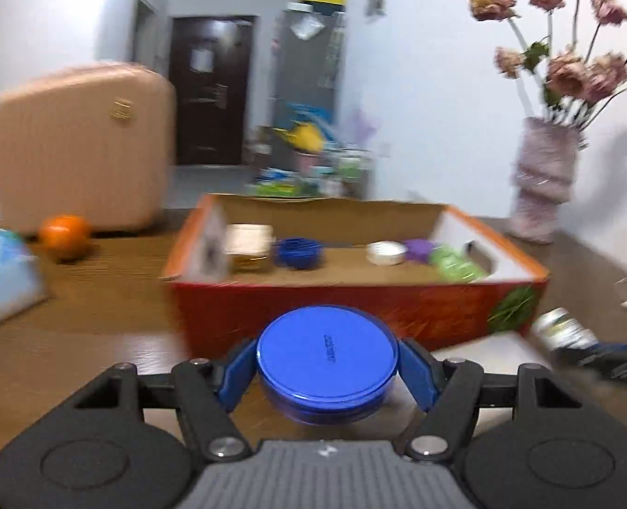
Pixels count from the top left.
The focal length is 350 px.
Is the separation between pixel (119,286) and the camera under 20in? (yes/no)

Yes.

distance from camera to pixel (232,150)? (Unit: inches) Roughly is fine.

179in.

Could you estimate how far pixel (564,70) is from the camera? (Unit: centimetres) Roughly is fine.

Maybe 34cm.

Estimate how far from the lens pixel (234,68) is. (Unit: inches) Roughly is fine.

It's 161in away.

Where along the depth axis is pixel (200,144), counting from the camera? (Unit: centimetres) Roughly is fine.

443cm from the camera.

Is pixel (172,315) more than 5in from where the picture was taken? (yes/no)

Yes.

